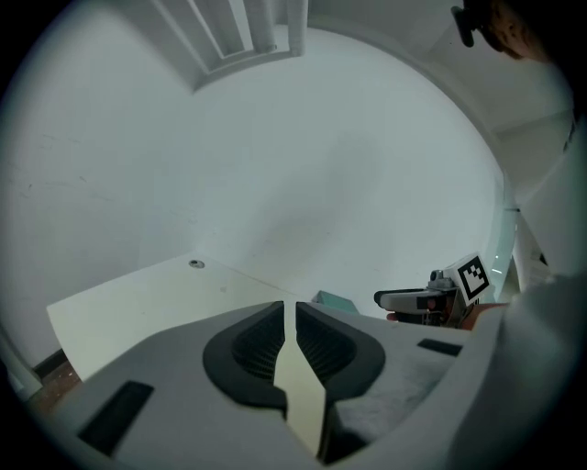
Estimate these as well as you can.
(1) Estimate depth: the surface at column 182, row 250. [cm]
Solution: 60.1 cm
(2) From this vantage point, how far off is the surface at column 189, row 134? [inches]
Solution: 21.0 in
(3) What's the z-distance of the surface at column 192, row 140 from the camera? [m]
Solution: 0.538 m
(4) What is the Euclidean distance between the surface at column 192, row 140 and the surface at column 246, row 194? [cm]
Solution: 44.6 cm
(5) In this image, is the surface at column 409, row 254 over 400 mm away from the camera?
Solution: yep
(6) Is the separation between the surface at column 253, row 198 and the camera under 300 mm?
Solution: nope
